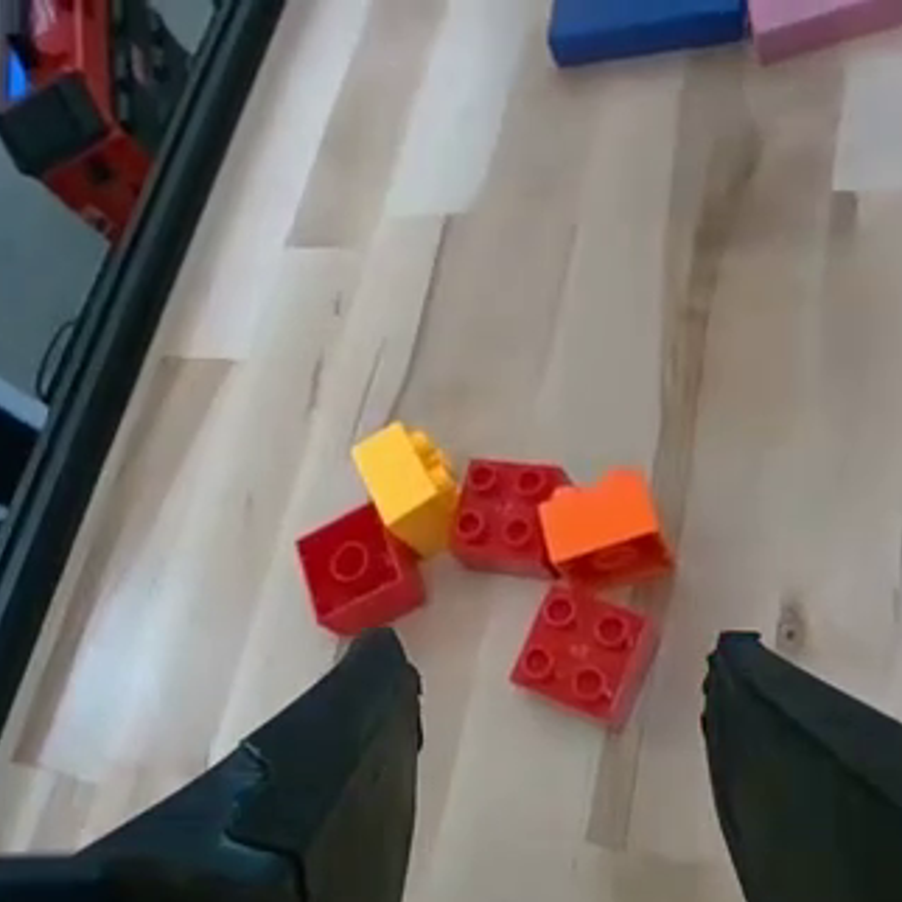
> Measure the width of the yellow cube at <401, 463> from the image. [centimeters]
2.5
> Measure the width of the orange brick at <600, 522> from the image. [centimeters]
3.1
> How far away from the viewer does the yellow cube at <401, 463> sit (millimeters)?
288
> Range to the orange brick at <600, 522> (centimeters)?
25.6
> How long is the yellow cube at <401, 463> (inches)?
1.7
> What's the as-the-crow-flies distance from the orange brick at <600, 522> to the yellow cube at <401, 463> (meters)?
0.069
